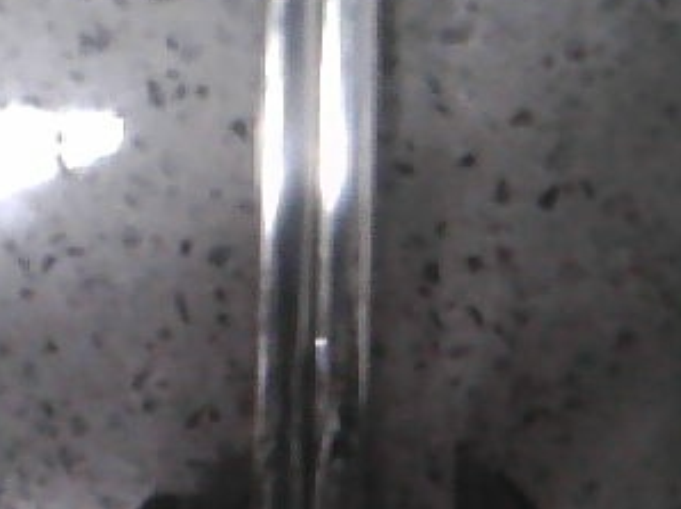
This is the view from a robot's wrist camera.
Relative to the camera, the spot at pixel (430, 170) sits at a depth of 11.4 cm.
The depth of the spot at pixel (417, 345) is 12.0 cm.
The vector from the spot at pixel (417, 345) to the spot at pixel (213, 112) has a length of 3.3 cm.
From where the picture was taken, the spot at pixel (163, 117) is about 11.0 cm away.
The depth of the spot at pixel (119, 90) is 10.9 cm.
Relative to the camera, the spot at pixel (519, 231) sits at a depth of 11.7 cm.
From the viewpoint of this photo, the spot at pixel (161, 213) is 11.4 cm away.
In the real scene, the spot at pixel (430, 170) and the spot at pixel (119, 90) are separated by 3.2 cm, point to point.
